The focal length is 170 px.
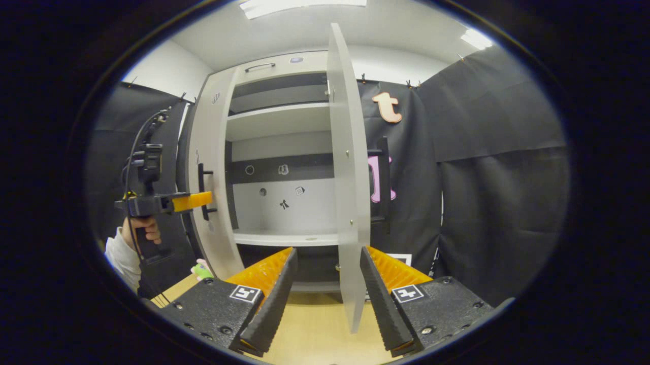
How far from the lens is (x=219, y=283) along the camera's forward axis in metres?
0.065

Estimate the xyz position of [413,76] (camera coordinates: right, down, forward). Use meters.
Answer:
(0.719, -1.031, 0.892)

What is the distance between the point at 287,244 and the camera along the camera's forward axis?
17.49 inches

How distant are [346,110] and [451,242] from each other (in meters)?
1.184

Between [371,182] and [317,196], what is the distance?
37.0cm

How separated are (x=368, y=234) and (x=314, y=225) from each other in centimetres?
58.0

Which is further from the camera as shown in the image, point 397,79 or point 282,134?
point 397,79

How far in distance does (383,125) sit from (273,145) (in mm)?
683

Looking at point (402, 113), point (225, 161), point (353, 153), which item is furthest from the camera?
point (402, 113)

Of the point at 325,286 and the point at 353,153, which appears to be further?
the point at 325,286

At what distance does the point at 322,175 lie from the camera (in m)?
0.702

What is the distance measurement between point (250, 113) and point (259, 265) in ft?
1.541

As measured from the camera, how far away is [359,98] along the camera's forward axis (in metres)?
0.162

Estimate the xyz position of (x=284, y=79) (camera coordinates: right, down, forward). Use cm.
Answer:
(-14.5, -41.6, 43.2)

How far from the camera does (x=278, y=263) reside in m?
0.116

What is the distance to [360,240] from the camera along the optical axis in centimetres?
16.6

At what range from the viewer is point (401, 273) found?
0.296 ft

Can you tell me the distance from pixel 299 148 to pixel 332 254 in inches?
20.97

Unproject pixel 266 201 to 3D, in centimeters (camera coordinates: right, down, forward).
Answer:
(-27.5, 7.9, 71.7)

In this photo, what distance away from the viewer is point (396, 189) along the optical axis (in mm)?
935

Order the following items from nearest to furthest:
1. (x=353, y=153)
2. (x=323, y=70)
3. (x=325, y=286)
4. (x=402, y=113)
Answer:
1. (x=353, y=153)
2. (x=323, y=70)
3. (x=325, y=286)
4. (x=402, y=113)

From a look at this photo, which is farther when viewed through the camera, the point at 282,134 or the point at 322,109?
the point at 282,134

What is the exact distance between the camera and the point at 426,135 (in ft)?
2.937
